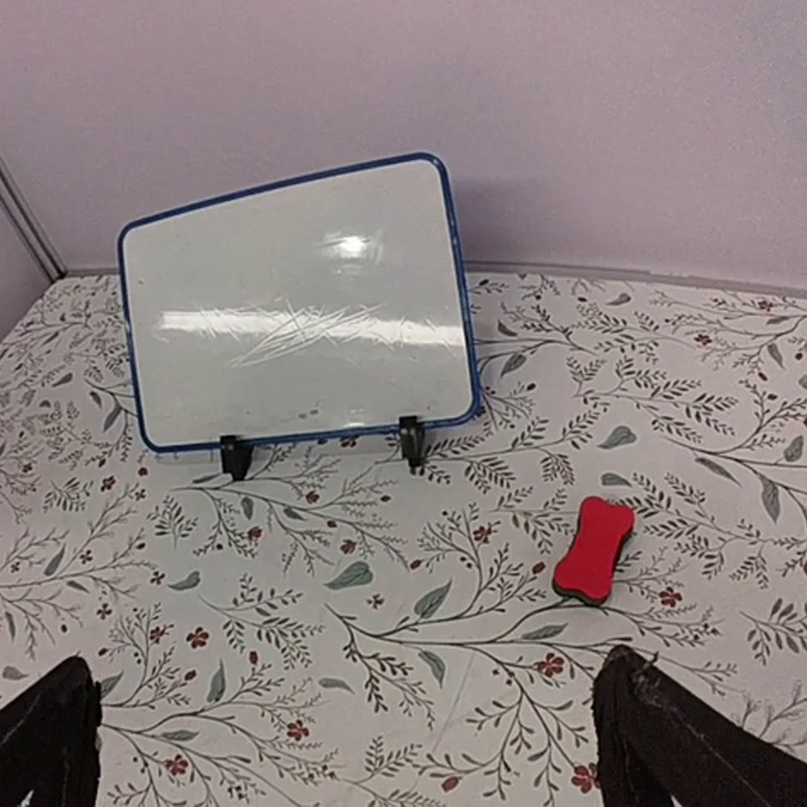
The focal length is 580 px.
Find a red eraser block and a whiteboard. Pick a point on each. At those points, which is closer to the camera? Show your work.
Red eraser block: pixel (584, 572), depth: about 33.0 cm
Whiteboard: pixel (296, 307), depth: about 45.7 cm
Comparison: 33.0 < 45.7
Answer: red eraser block
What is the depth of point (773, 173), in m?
0.406
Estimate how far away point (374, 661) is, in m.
0.348
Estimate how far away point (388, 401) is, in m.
0.445
